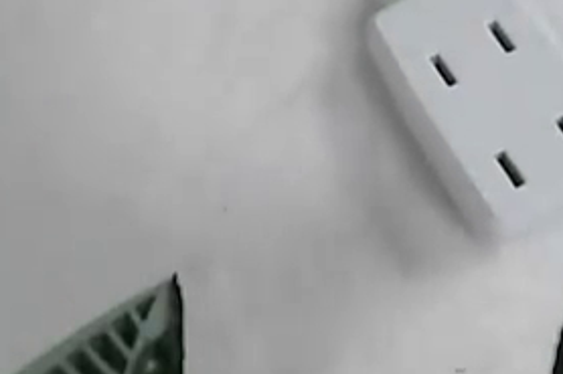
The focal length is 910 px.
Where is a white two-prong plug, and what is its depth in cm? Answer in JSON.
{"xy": [517, 142], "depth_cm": 16.2}
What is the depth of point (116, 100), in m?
0.202
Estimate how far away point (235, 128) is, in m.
0.193
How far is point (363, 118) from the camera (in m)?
0.187
